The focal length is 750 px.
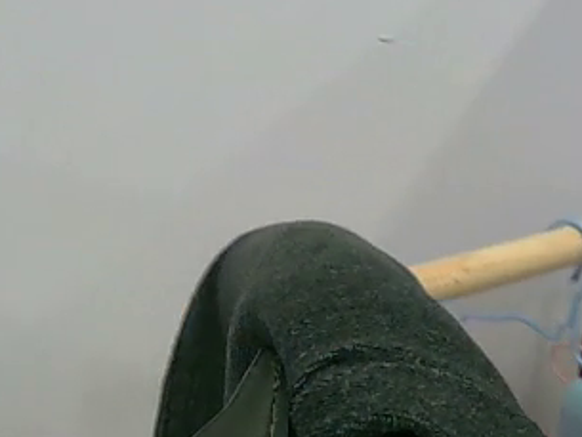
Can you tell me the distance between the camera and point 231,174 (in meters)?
0.64

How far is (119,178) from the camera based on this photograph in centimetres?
59.7

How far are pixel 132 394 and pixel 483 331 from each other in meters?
0.39

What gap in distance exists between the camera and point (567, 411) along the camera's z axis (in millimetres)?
721

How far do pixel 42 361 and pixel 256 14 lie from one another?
0.33 metres

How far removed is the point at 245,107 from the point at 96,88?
12.1 centimetres

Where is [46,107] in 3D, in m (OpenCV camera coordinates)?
(-0.179, -0.081, 0.556)

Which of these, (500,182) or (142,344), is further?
(500,182)

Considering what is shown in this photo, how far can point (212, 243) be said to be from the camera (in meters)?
0.64

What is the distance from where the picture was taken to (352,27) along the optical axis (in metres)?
0.64

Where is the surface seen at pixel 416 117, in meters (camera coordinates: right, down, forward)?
(0.115, -0.091, 0.684)

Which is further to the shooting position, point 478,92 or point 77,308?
point 478,92

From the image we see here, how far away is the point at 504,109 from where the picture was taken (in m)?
0.72

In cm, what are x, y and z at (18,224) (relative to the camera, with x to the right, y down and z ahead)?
(-20.7, 0.5, 56.8)

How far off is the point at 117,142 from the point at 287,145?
0.14 m

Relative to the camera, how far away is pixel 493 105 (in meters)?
0.71

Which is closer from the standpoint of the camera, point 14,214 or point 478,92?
point 14,214

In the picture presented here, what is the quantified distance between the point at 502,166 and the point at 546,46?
0.12 metres

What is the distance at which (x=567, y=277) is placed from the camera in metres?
0.83

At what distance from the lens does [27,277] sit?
58.1 centimetres

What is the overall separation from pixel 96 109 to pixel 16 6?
0.292ft
